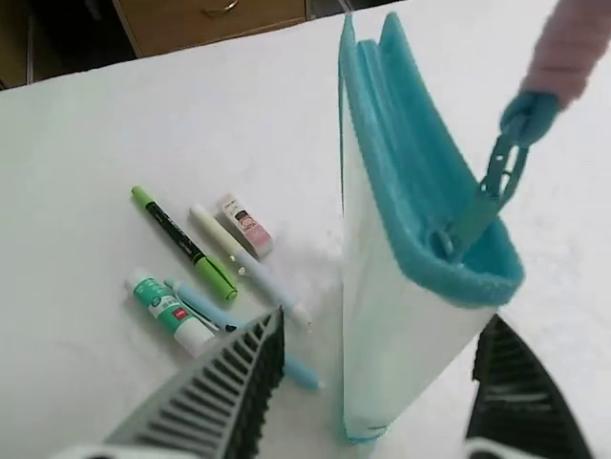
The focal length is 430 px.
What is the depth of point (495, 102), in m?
0.37
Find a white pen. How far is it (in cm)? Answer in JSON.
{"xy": [248, 264], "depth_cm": 30.4}
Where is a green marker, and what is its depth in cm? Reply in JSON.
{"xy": [180, 243], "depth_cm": 31.2}
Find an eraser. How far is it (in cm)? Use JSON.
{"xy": [243, 225], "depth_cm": 31.2}
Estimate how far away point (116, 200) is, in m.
0.34
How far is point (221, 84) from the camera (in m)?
0.38
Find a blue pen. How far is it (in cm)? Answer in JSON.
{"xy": [205, 311], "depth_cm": 29.0}
